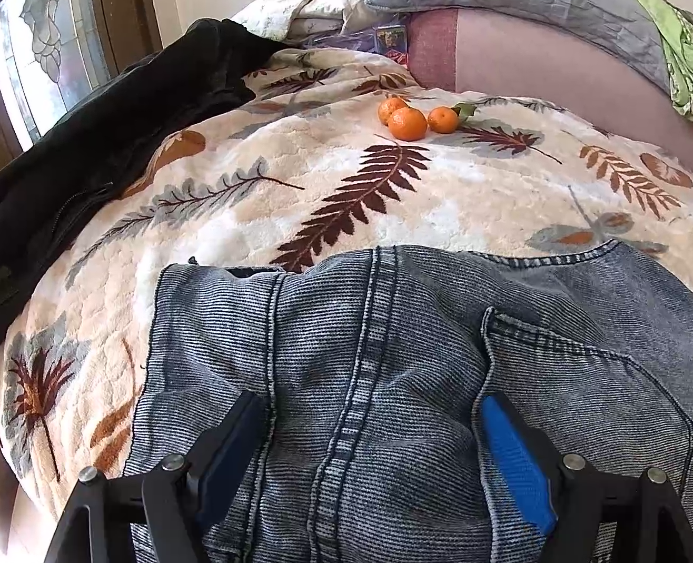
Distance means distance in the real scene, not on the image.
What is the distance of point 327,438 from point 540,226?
0.685 feet

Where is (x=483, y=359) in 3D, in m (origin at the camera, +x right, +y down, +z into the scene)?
(0.051, 0.029, 0.111)

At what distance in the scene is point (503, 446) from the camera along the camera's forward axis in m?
0.079

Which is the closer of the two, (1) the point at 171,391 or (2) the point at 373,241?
(1) the point at 171,391

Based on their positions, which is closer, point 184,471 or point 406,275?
point 184,471

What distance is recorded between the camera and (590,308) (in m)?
0.138

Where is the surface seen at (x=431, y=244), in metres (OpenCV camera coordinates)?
(0.053, -0.024, 0.200)

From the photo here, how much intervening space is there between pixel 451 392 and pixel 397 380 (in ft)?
0.064

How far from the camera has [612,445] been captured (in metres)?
0.085

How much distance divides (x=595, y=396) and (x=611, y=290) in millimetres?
79

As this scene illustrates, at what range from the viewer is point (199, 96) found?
1.286ft

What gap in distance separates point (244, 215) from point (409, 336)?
16.5 cm

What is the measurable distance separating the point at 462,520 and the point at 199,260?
0.201 metres

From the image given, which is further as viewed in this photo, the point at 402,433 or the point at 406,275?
the point at 406,275

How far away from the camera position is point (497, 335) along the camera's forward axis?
11.7 centimetres

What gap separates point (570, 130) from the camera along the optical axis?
345 millimetres

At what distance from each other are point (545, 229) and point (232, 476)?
9.47 inches

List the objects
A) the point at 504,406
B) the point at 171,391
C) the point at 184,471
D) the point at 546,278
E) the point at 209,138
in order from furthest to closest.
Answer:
the point at 209,138 → the point at 546,278 → the point at 171,391 → the point at 504,406 → the point at 184,471

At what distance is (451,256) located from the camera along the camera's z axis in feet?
0.431

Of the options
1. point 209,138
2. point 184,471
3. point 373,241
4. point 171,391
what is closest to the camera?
point 184,471

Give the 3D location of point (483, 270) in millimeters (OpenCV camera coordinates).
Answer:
(58, -5, 130)

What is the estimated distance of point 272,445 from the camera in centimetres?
9.7

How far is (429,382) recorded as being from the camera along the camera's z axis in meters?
0.102
